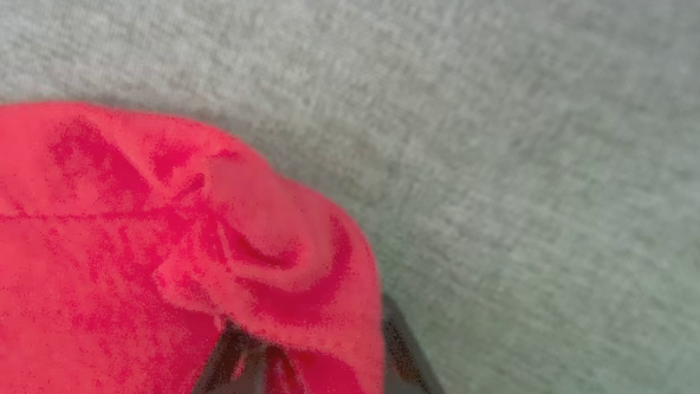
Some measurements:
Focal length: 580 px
Point (678, 333) sits 9cm from the camera.
The actual distance between point (678, 333) and point (393, 220) is close to 5cm.
Looking through the camera, point (28, 383) is about 9cm away.
The distance from the camera to point (393, 220) is 9cm.
The estimated distance from point (2, 252) to point (357, 243) is 6cm.
The distance between the lens and point (2, 252) is 9cm.
Point (328, 131) lies at roughly 8cm from the camera.
